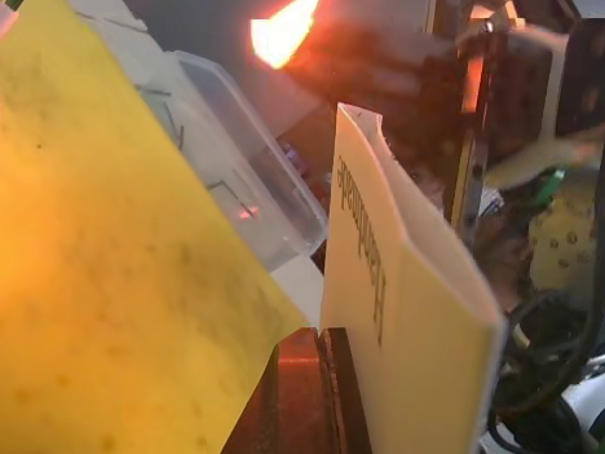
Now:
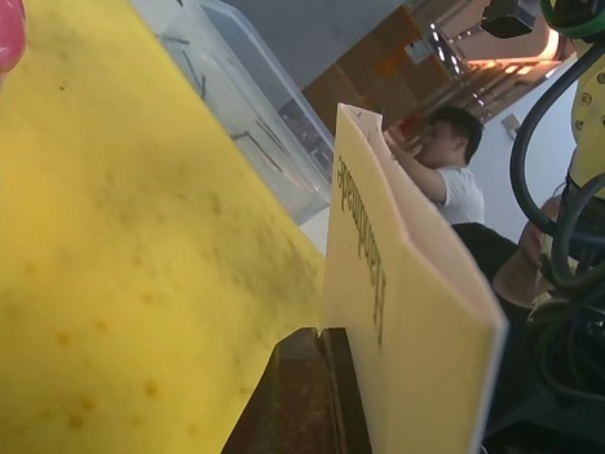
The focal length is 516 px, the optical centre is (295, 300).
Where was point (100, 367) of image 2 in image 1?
[57, 424]
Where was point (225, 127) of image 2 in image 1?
[201, 177]
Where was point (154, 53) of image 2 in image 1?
[134, 106]
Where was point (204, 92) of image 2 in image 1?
[182, 143]
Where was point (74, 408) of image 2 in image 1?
out of view
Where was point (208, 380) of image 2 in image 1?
[166, 432]
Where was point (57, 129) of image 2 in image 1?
[31, 188]
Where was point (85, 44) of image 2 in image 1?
[65, 101]
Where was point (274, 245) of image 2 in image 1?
[243, 292]
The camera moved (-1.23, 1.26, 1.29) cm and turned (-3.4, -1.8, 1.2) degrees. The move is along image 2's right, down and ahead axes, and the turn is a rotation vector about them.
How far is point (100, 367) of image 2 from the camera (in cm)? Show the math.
In image 1: (57, 424)
Lens distortion: small
Corrected for the turn = (57, 424) rotated by (3.4, 1.8, -1.2) degrees = (81, 395)
Disparity in y = 395 - 367 = 28 px
Pixels from centre = 395 - 300 = 95 px
Depth = (focal length * move down - pixels from centre * move ahead) / disparity = (516 * 1.26 - 95 * 1.29) / 28 = (650.16 - 122.55) / 28 = 527.61 / 28 = 18.8 cm
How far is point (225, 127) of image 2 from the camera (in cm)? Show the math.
In image 1: (201, 177)
Lens distortion: small
Corrected for the turn = (201, 177) rotated by (3.4, 1.8, -1.2) degrees = (213, 147)
Disparity in y = 147 - 127 = 20 px
Pixels from centre = 147 - 300 = -153 px
Depth = (focal length * move down - pixels from centre * move ahead) / disparity = (516 * 1.26 - (-153) * 1.29) / 20 = (650.16 - (-197.37)) / 20 = 847.53 / 20 = 42.4 cm
